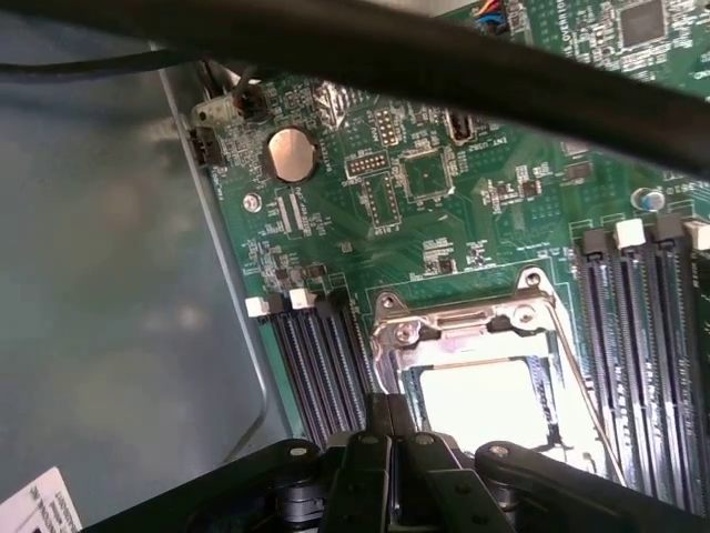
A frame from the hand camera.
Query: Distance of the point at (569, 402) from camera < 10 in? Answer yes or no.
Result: Yes.
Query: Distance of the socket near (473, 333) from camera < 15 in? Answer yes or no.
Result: Yes.
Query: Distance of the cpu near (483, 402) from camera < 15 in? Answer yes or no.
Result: Yes.
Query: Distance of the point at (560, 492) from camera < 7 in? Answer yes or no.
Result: Yes.
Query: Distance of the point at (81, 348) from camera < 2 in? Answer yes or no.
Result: No.
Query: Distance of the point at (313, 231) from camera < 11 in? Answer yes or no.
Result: Yes.
